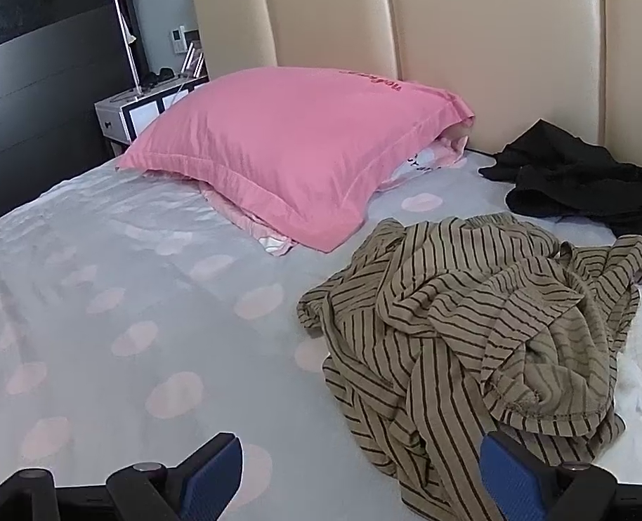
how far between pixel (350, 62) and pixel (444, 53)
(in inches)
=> Roughly 10.3 inches.
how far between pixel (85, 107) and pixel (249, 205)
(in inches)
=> Roughly 65.3 inches.
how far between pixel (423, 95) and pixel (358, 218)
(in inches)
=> Roughly 11.4 inches.
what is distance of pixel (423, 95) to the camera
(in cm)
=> It's about 89.1 centimeters away.
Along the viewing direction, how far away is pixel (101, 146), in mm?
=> I'd say 2151 millimeters.
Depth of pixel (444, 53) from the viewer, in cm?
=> About 89.3 centimeters from the camera.
